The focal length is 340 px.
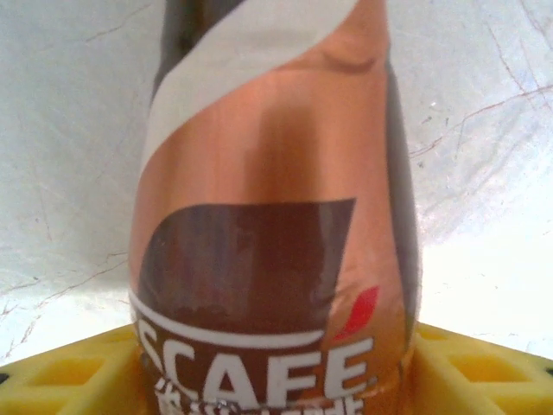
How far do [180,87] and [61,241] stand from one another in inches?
2.82

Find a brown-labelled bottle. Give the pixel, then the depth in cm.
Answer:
[276,216], 4.4 cm

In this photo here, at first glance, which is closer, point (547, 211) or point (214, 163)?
point (214, 163)

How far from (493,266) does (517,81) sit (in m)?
0.061

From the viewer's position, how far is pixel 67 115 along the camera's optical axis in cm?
8.0

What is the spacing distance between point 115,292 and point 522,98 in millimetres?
129

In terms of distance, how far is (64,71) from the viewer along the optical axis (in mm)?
76

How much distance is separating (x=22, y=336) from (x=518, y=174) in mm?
163

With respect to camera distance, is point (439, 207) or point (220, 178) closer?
point (220, 178)

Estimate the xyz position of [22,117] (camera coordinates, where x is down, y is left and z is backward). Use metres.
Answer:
(-0.022, 0.059, -0.079)

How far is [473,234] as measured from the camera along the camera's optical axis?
0.109 m

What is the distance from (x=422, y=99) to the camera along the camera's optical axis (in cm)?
8.8

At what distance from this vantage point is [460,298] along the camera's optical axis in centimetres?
12.1

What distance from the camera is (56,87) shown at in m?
0.077

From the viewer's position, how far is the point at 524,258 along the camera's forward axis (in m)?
0.115

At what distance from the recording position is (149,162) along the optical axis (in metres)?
0.051

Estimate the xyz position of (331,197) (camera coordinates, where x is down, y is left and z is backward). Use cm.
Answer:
(-0.1, -0.8, -4.4)

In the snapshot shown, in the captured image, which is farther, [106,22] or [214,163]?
[106,22]
